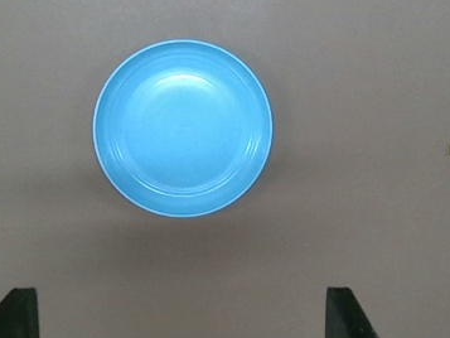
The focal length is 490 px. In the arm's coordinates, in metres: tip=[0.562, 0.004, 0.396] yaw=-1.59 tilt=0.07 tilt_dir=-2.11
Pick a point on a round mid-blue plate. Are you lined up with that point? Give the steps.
Round mid-blue plate: pixel (183, 115)
Spot straight below the gripper: (183, 125)
Offset right in the image ≈ 0.000 m
Offset up in the image ≈ 0.013 m
Image right, in the arm's axes = (cos(yaw), sin(yaw)) = (cos(-1.59), sin(-1.59)) = (-0.019, -1.000)
Image up, in the arm's axes = (-sin(yaw), cos(yaw)) = (1.000, -0.019)
Move = offset right * image right + offset up * image up = 0.000 * (-0.019, -1.000) + 0.013 * (1.000, -0.019) = (0.013, 0.000) m
Target = tip + move = (0.562, 0.004) + (0.013, 0.000) = (0.575, 0.004) m
Distance to move = sqrt(0.013^2 + 0.000^2) = 0.013 m
Lined up (within 0.02 m)? 0.013 < 0.02, so yes
